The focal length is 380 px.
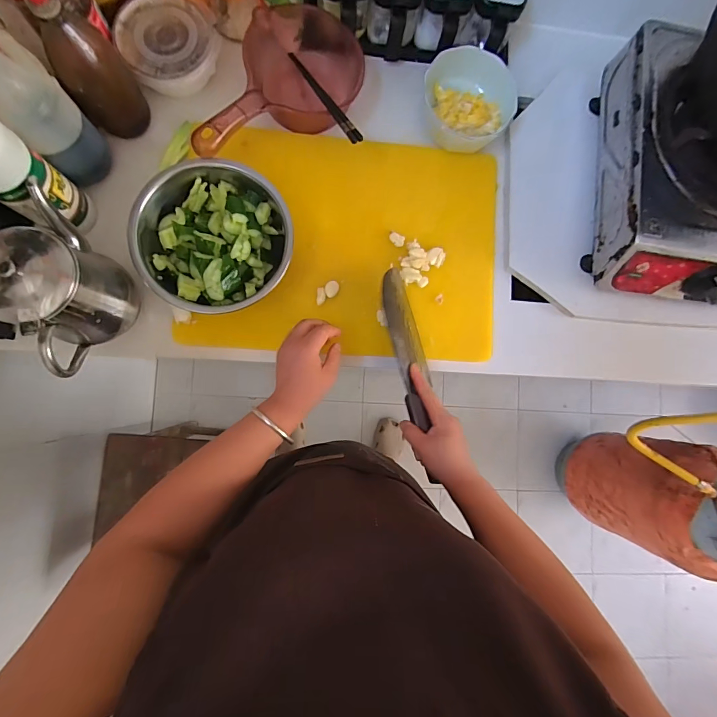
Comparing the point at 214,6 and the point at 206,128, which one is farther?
the point at 214,6

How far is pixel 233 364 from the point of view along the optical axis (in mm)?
1336

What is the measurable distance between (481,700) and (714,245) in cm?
63.1

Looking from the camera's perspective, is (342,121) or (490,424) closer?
(342,121)

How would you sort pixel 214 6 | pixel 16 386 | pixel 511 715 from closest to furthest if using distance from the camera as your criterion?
pixel 511 715 → pixel 214 6 → pixel 16 386

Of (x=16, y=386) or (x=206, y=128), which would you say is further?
(x=16, y=386)

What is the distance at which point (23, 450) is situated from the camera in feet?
2.312

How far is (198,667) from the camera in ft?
0.619

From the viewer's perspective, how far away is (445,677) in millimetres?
195

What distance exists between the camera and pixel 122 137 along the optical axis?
55.0 centimetres

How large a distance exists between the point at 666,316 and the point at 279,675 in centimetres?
72.6

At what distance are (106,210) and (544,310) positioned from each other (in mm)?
689

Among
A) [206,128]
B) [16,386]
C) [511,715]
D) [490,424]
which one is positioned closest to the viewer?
[511,715]

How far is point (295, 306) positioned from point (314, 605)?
417 millimetres

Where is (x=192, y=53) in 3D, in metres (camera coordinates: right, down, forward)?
(-0.226, -0.417, 0.513)

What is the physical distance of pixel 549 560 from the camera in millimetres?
401

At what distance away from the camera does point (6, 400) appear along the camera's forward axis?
654mm

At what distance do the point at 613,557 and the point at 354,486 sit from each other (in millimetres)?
1508

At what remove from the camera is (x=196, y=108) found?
1.948ft

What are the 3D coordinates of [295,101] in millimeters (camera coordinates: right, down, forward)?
(-102, -420, 615)

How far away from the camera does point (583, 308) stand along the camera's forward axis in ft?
1.950

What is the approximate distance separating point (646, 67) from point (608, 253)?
0.257 m

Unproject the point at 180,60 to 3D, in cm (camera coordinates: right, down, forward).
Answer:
(-24.5, -40.9, 51.6)
